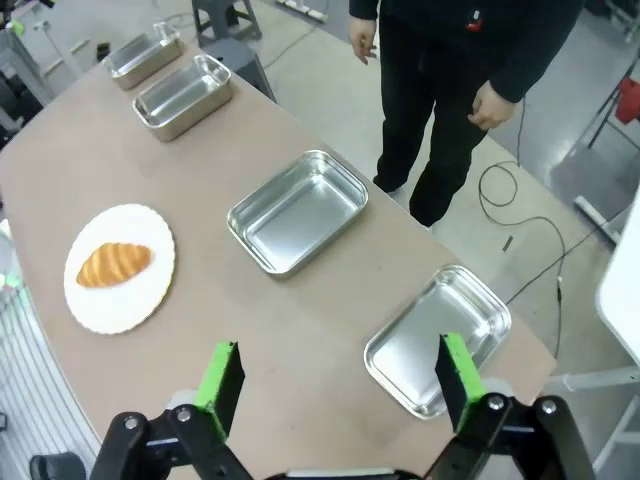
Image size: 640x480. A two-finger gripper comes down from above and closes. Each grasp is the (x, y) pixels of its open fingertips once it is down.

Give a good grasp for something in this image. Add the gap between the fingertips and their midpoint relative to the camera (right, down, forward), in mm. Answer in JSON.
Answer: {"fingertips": [[234, 260], [258, 237]], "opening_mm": 48, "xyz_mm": [-107, 3, 514]}

